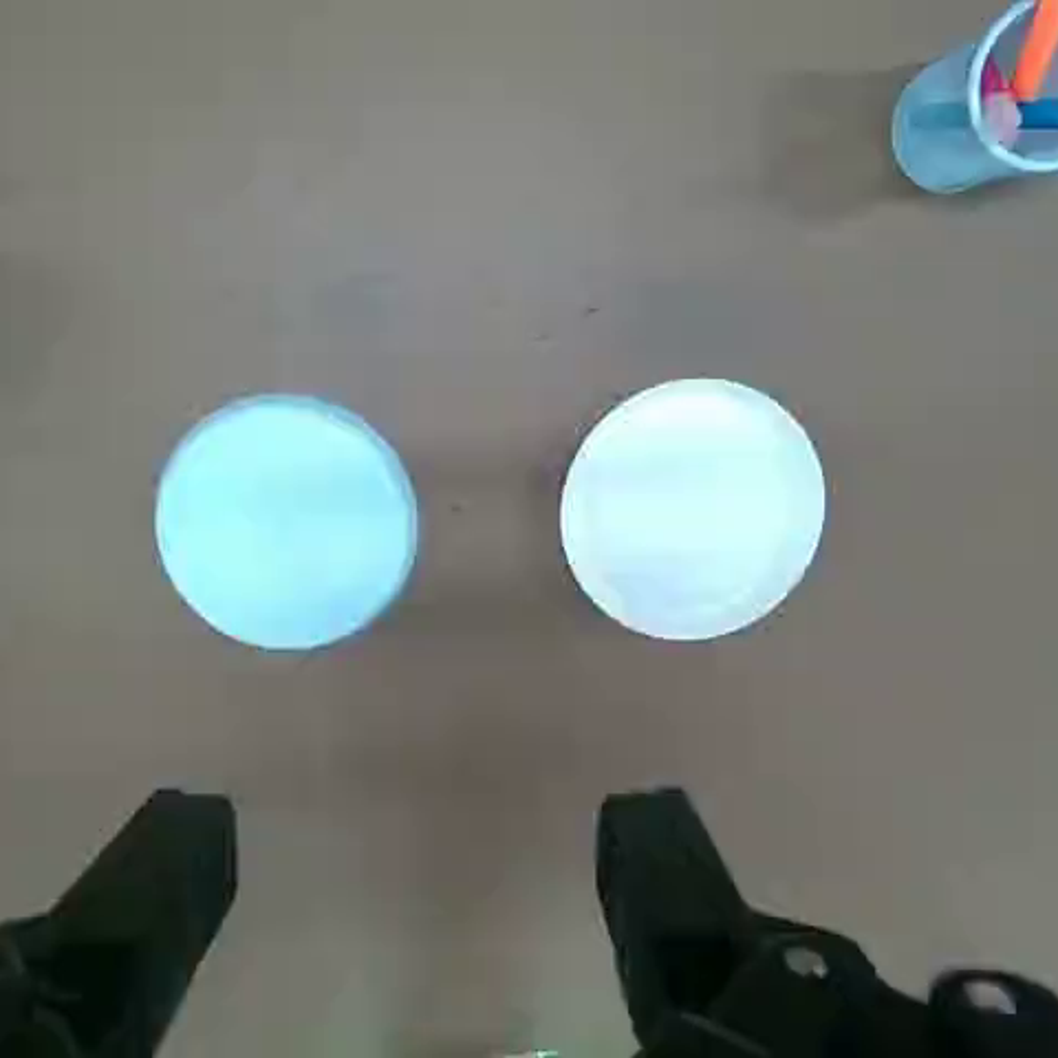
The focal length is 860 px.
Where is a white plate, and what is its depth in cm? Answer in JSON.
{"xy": [697, 490], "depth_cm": 58.4}
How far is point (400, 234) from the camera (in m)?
0.558
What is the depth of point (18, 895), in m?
0.659
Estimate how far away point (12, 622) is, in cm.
60.8
